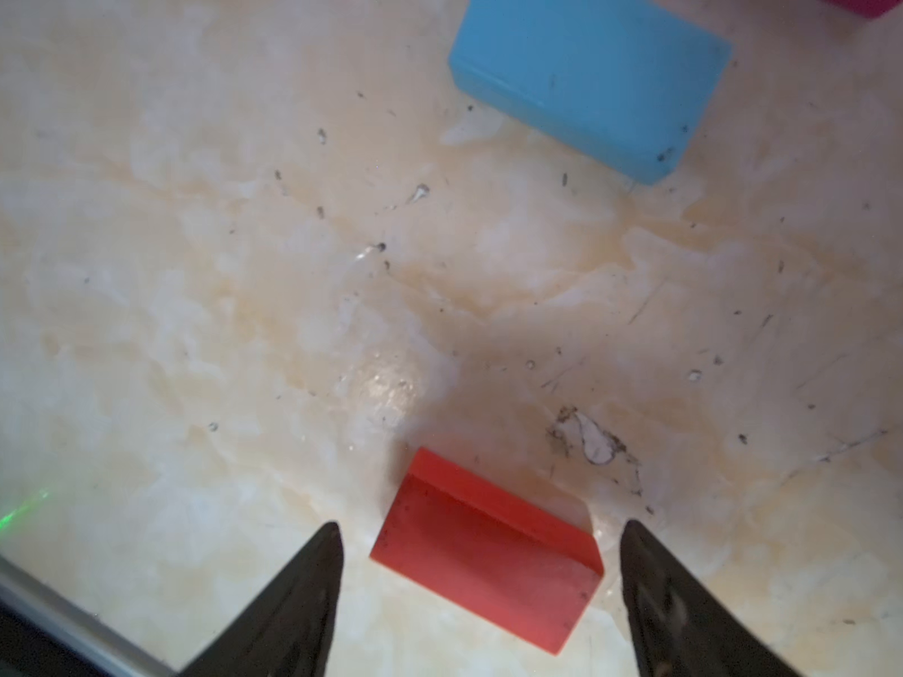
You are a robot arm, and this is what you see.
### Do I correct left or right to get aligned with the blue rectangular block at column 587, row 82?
Right

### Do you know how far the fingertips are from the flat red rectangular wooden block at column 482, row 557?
0.5 inches

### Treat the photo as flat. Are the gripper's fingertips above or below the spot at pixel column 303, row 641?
Above

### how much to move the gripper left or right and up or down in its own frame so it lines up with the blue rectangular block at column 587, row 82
Right 1.0 inches; up 3.8 inches

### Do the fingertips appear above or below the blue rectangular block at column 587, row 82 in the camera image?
Below

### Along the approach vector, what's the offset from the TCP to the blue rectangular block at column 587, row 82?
1.5 inches

